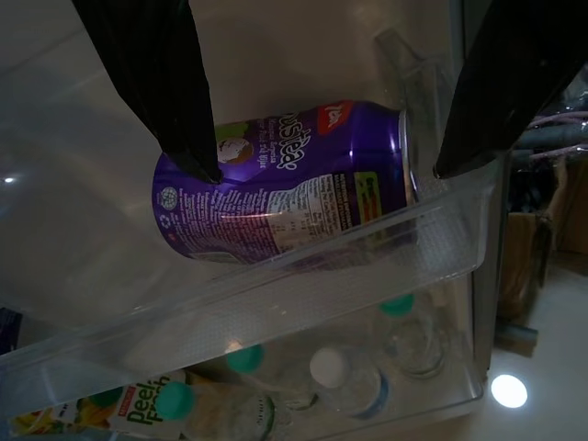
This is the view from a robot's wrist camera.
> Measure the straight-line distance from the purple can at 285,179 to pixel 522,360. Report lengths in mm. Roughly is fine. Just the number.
636
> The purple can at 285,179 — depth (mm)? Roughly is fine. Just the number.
125
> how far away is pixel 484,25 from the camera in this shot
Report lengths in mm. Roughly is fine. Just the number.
78
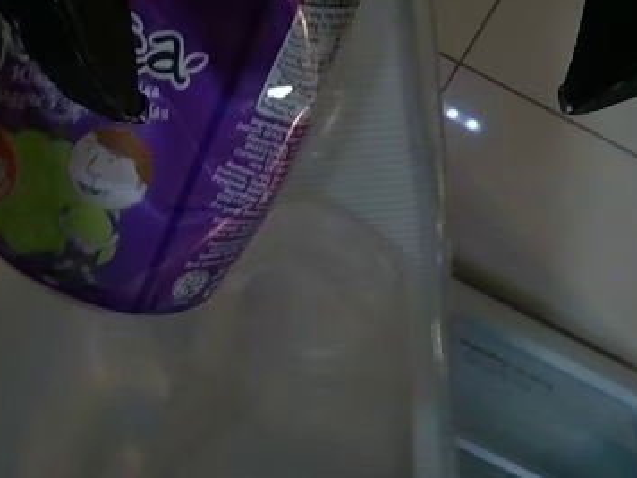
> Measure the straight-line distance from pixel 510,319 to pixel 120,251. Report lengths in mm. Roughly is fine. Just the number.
723
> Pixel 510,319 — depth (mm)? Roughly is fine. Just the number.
802
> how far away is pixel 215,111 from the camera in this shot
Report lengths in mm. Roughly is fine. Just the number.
119
